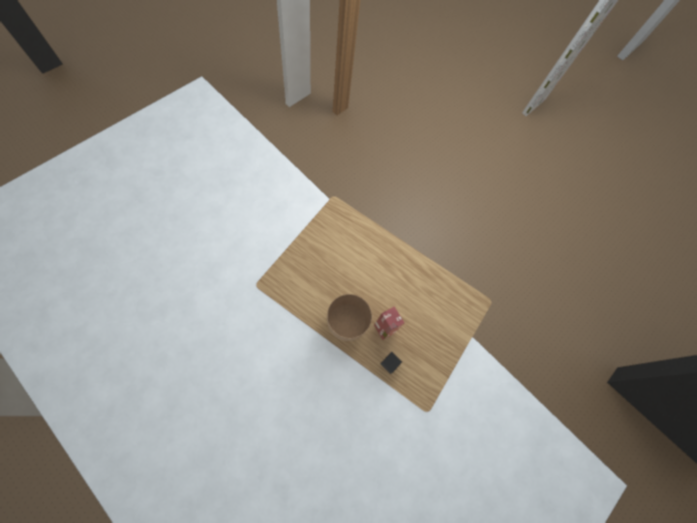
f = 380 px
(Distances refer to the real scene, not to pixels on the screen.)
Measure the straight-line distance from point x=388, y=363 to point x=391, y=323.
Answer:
13.5 cm.
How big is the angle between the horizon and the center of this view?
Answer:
67 degrees.
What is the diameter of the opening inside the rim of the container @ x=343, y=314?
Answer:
12.1 cm.
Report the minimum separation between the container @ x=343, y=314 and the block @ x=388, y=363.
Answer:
8.7 cm.
